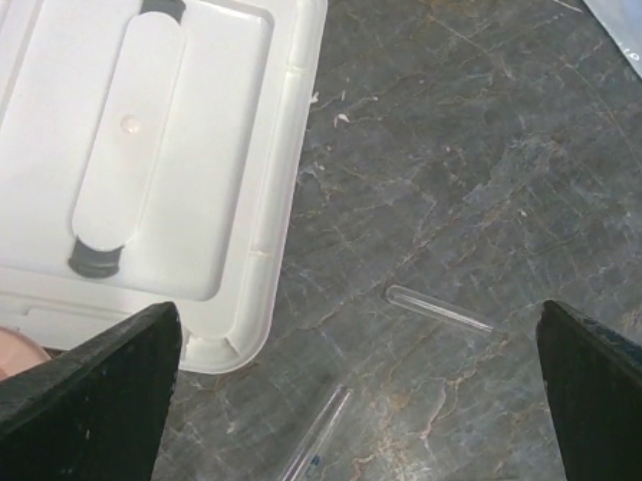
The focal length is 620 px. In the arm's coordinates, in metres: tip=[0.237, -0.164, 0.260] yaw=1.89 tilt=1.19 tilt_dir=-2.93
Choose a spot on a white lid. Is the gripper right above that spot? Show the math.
White lid: at (104, 151)
Spot straight below the gripper: (261, 385)
Gap right in the image ≈ -0.105 m
Gap up in the image ≈ 0.142 m
Image right, in the arm's axes = (cos(yaw), sin(yaw)) = (cos(1.89), sin(1.89)) = (-0.314, 0.949)
Image up, in the arm's axes = (-sin(yaw), cos(yaw)) = (-0.949, -0.314)
Move = gap right * image right + gap up * image up = -0.105 * (-0.314, 0.949) + 0.142 * (-0.949, -0.314) = (-0.102, -0.144) m
Goal = tip + move = (0.237, -0.164) + (-0.102, -0.144) = (0.135, -0.308) m
Distance to move = sqrt((-0.102)^2 + (-0.144)^2) = 0.176 m
Lined up (within 0.02 m)? 0.176 >= 0.02, so no
